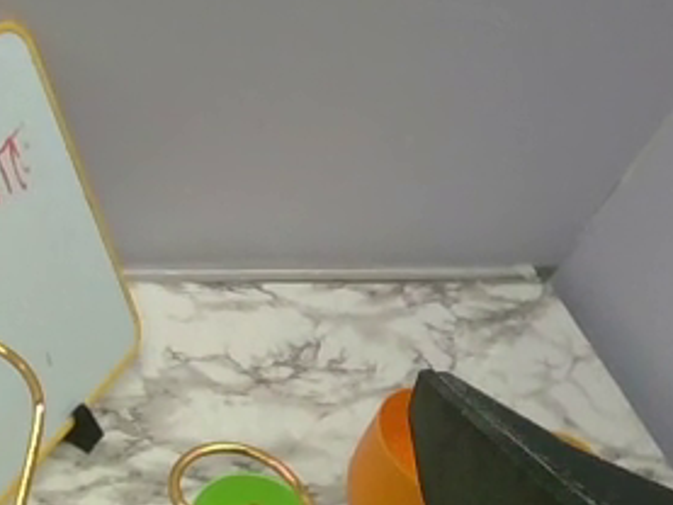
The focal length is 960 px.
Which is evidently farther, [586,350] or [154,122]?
[586,350]

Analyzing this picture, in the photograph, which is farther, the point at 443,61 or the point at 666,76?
the point at 666,76

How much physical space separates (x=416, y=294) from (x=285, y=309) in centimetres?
15.5

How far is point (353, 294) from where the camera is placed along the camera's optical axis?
94.9cm

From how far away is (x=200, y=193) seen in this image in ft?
2.715

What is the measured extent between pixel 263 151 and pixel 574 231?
1.384 ft

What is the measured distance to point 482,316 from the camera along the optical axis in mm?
998

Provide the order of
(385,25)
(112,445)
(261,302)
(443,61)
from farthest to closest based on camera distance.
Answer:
(261,302) → (443,61) → (385,25) → (112,445)

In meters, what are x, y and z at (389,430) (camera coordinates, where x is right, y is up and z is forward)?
(0.033, -0.116, 0.633)

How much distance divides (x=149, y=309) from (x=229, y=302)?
0.081 metres

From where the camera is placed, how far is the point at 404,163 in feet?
2.958

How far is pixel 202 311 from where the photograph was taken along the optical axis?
2.799 ft

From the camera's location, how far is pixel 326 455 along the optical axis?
79.0 cm

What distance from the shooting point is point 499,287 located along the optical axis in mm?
1048

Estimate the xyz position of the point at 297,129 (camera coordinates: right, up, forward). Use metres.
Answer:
(-0.035, 0.104, 0.817)

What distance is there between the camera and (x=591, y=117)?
953mm

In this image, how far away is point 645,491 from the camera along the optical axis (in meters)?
0.101

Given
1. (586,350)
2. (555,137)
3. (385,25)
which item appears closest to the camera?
(385,25)

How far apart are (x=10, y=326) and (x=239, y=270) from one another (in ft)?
1.036

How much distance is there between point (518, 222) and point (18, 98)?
573 mm

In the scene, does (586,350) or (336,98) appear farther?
(586,350)

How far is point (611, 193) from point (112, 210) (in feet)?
1.768

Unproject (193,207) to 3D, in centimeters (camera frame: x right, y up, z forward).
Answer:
(-12.7, 4.0, 83.6)
